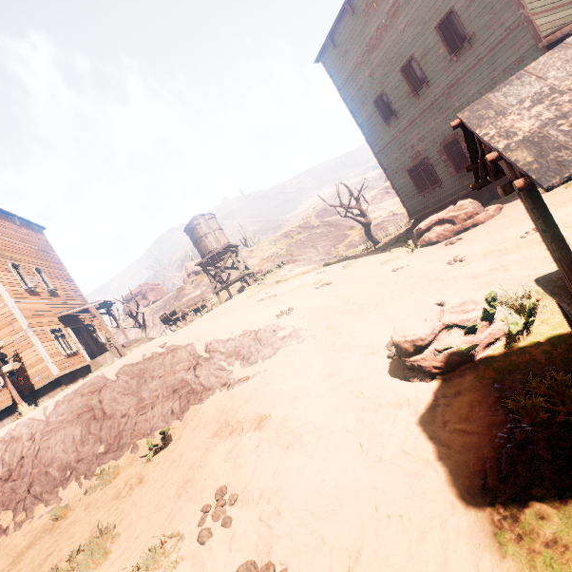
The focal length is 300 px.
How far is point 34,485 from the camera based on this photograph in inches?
322

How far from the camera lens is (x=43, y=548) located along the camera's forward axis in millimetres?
5628

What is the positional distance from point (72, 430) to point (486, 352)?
10.5 metres

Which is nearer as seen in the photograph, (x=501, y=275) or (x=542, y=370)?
(x=542, y=370)

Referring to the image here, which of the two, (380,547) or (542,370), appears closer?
(380,547)

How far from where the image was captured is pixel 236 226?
75.2 m

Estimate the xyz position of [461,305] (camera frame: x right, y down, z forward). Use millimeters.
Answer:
(2340, 259, 3994)

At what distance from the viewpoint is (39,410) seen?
387 inches

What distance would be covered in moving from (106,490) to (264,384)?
396cm

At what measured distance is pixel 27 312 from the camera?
49.1ft

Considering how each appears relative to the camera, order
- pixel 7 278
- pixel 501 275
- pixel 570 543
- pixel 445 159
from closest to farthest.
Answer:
pixel 570 543 < pixel 501 275 < pixel 445 159 < pixel 7 278

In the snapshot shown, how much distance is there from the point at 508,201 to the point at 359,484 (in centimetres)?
1258

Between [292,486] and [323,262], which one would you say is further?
[323,262]

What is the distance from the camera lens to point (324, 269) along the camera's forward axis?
59.4 feet

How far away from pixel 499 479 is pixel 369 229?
24409mm

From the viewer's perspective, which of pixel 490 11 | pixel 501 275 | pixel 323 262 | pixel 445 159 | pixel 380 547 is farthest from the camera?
pixel 323 262

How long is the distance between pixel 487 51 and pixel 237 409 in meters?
14.3

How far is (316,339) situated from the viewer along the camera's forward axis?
7855mm

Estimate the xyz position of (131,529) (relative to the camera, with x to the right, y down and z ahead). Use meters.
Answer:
(-2.23, 3.53, 4.49)

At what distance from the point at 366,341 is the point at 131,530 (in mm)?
4853

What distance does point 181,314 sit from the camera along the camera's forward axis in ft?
68.3

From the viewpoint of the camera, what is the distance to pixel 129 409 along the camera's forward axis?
8.75 metres

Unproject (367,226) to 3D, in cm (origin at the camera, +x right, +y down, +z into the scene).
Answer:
(676, -491, 2496)
